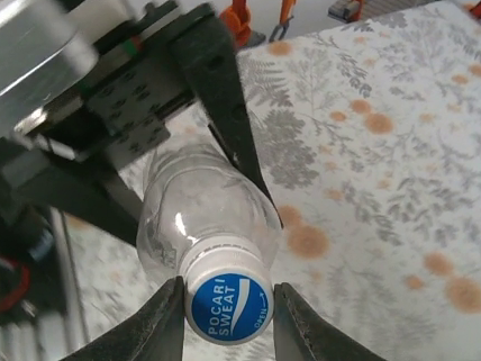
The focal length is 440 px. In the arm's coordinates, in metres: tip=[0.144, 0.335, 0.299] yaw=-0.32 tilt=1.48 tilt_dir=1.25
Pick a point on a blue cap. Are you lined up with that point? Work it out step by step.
Blue cap: pixel (228, 306)
Where the gripper would land, going straight down: (229, 290)
Error right in the picture ≈ 0.000 m
Error up in the picture ≈ -0.006 m
Picture right, in the arm's axes = (cos(yaw), sin(yaw)) = (cos(-0.32), sin(-0.32)) = (0.949, -0.315)
Picture up, in the arm's axes = (-sin(yaw), cos(yaw)) = (0.315, 0.949)
Move = error right * picture right + error up * picture up = 0.000 * (0.949, -0.315) + (-0.006) * (0.315, 0.949) = (-0.002, -0.006) m
New position = tip + move = (0.144, 0.335) + (-0.002, -0.006) = (0.142, 0.329) m
Length of the move = sqrt((-0.002)^2 + (-0.006)^2) = 0.006 m
Lined up (within 0.02 m)? 0.006 < 0.02, so yes
